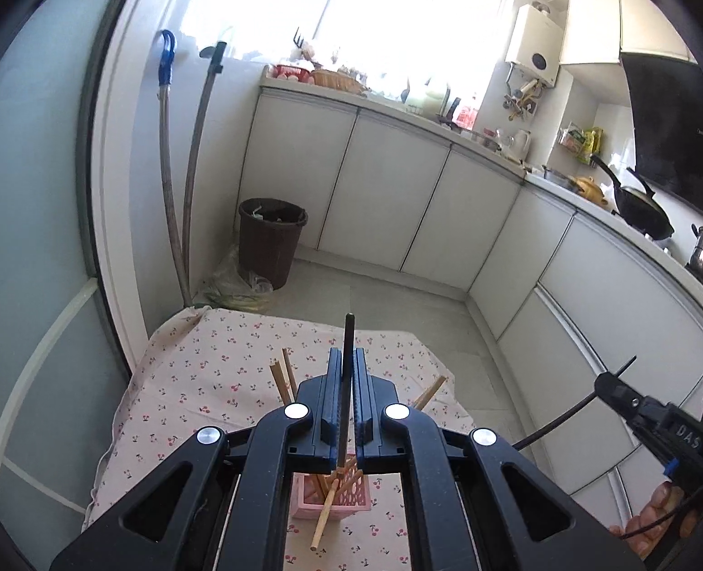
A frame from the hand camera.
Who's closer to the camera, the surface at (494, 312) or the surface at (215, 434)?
The surface at (215, 434).

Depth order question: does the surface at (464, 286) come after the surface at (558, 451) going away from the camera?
Yes.

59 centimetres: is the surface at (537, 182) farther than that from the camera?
Yes.

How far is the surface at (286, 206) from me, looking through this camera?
108.3 centimetres.

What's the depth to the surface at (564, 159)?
115.5 centimetres.

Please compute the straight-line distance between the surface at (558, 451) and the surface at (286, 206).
134.4 centimetres.

